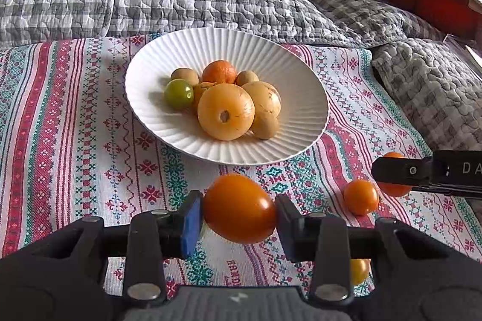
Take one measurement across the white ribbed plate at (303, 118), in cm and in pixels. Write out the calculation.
Physical span ≈ 20.6 cm
Edge pixels: (125, 76), (327, 117)
Span in pixels = √((327 − 125)² + (117 − 76)²) = 206 px
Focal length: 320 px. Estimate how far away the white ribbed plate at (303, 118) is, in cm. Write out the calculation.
Distance = focal length × physical span ÷ span in pixels = 320 × 20.6 ÷ 206 = 32.0 cm
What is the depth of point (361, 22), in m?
0.50
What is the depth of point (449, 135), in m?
0.37
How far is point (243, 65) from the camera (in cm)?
38.1
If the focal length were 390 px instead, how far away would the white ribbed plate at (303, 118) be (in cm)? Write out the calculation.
Distance = focal length × physical span ÷ span in pixels = 390 × 20.6 ÷ 206 = 39.0 cm
